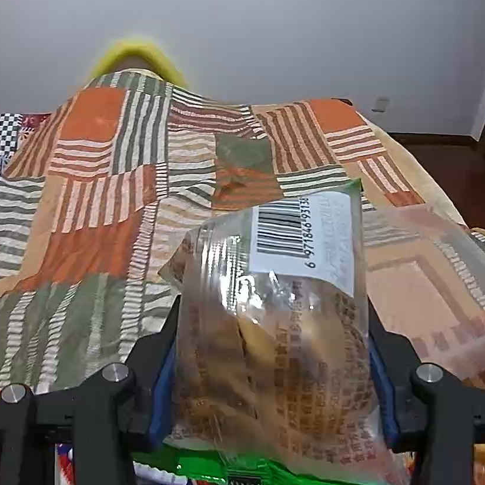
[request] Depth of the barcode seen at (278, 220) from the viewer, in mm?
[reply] 97 mm, roughly.
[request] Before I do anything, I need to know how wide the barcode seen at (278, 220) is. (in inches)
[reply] 0.5 in, roughly.
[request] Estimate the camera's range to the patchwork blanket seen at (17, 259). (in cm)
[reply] Roughly 40.5 cm from the viewpoint.
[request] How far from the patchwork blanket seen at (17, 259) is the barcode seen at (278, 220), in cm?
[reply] Around 47.7 cm, point to point.
